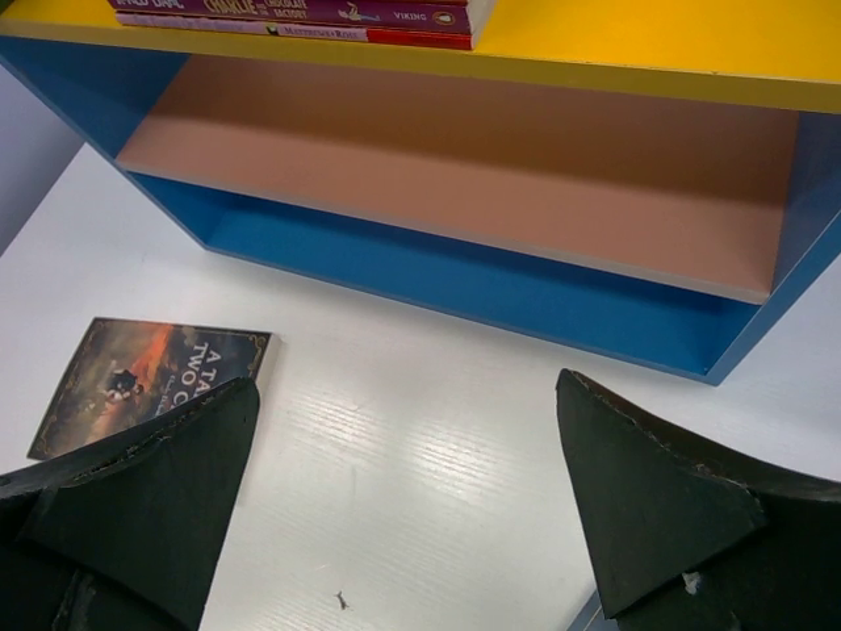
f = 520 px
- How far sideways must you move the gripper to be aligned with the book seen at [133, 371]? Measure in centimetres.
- It's 26.5 cm to the left.
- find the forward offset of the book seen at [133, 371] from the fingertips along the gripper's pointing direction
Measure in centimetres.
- 19.3 cm in the pointing direction.
